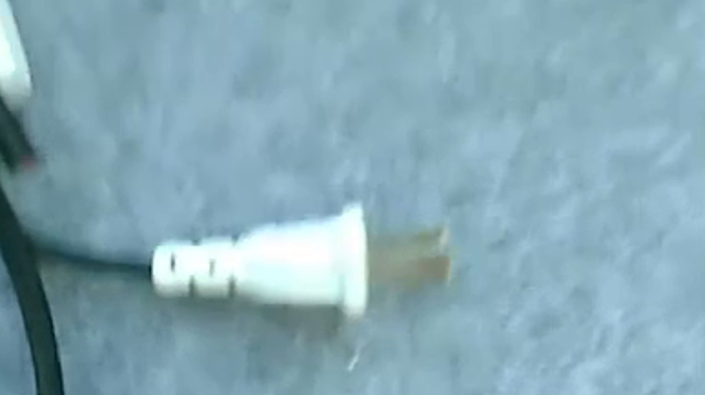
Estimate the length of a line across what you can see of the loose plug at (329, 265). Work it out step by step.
Actual span ~ 5.5 cm
Endpoints: (171, 298), (446, 242)
Apparent span = sqrt((446 - 171)**2 + (298 - 242)**2) = 281 px
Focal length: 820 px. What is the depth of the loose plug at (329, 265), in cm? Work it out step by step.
Depth = focal length * actual span / apparent span = 820 * 5.5 / 281 = 16.0 cm
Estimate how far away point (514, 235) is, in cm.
16.9
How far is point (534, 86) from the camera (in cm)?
16.8
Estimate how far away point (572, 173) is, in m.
0.169
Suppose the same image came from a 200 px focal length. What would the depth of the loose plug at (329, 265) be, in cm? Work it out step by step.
Depth = focal length * actual span / apparent span = 200 * 5.5 / 281 = 3.9 cm
